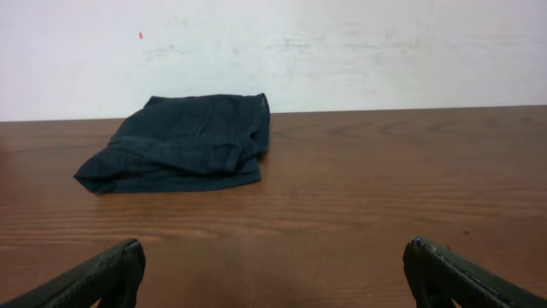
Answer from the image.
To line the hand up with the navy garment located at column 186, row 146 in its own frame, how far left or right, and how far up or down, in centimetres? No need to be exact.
Aligning the claw with the navy garment located at column 186, row 146 in gripper coordinates takes 12 centimetres left and 9 centimetres down.
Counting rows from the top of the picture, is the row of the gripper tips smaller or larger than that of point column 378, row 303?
The row number is smaller for the gripper tips.
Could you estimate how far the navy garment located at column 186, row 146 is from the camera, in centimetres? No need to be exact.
The image puts the navy garment at a depth of 38 centimetres.
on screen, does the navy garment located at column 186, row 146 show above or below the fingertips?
The navy garment located at column 186, row 146 appears above the fingertips in the image.
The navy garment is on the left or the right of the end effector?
The navy garment is positioned to the gripper's left.
